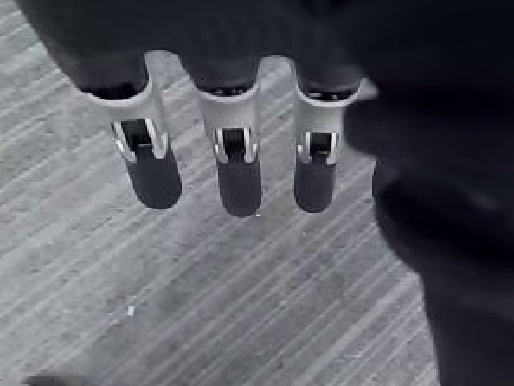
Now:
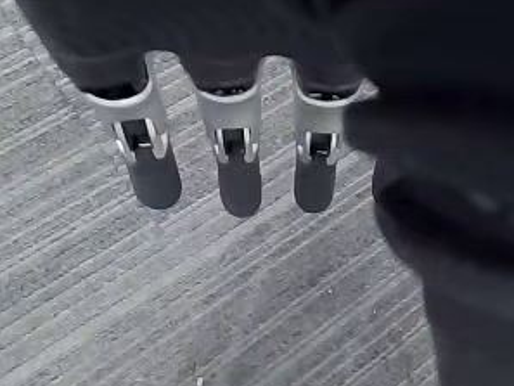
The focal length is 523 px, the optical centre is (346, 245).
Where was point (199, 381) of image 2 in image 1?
[131, 310]
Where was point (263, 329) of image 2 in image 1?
[193, 256]
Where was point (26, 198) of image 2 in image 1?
out of view
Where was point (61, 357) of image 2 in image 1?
out of view
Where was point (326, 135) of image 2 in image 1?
on the gripper
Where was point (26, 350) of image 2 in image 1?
out of view
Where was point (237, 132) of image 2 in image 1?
on the gripper
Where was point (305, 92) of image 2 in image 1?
on the gripper
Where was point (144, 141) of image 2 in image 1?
on the gripper
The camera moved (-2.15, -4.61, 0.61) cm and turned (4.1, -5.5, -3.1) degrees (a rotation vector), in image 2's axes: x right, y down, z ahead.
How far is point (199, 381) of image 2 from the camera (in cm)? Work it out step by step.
Match in image 1: (131, 310)
Lens distortion: small
Corrected for the turn = (131, 310) rotated by (-4.1, 5.5, 3.1) degrees = (182, 335)
Parallax in y = 335 - 381 = -46 px
Pixels from centre = 335 - 245 = 90 px
Depth = (focal length * move down - pixels from centre * move ahead) / parallax = (523 * (-4.61) - 90 * 0.61) / (-46) = (-2411.03 - 54.9) / (-46) = -2465.93 / (-46) = 53.6 cm
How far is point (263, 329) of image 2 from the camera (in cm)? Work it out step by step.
Match in image 1: (193, 256)
Lens distortion: small
Corrected for the turn = (193, 256) rotated by (-4.1, 5.5, 3.1) degrees = (244, 286)
Parallax in y = 286 - 329 = -43 px
Pixels from centre = 286 - 245 = 41 px
Depth = (focal length * move down - pixels from centre * move ahead) / parallax = (523 * (-4.61) - 41 * 0.61) / (-43) = (-2411.03 - 25.01) / (-43) = -2436.04 / (-43) = 56.7 cm
